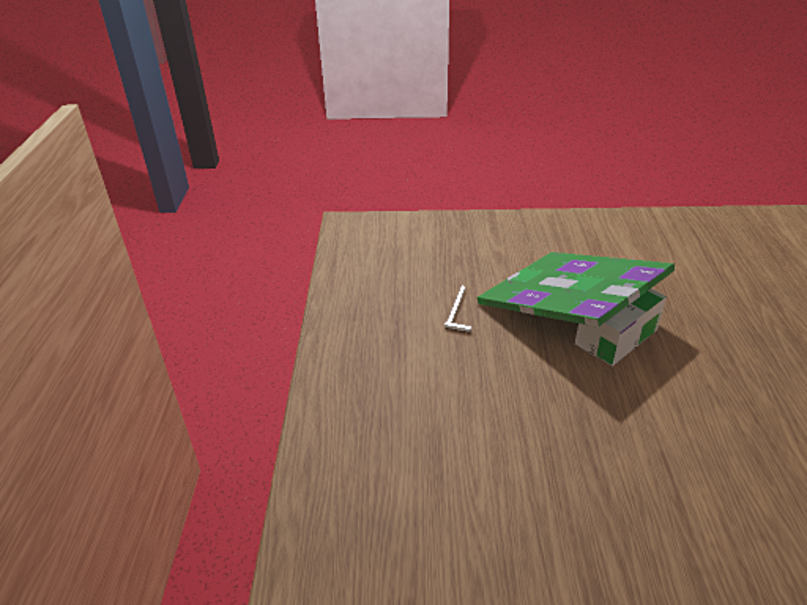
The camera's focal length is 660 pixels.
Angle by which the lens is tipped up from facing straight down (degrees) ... 52
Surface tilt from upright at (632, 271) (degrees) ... 68
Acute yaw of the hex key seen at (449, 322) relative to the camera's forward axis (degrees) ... 18
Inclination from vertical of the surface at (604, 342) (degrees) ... 0
